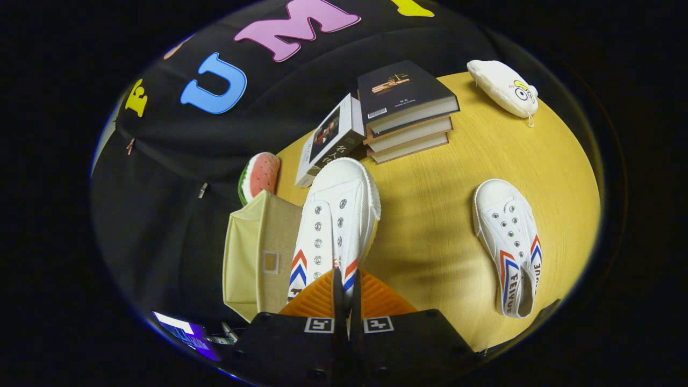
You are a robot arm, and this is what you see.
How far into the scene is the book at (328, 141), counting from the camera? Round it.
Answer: 37 cm.
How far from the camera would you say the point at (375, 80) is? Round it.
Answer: 33 cm.
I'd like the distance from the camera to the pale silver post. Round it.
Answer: I don't see the pale silver post anywhere in the frame.
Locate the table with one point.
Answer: (430, 215)
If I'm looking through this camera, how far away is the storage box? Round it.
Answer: 22 cm.
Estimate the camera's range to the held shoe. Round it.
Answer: 17 cm.
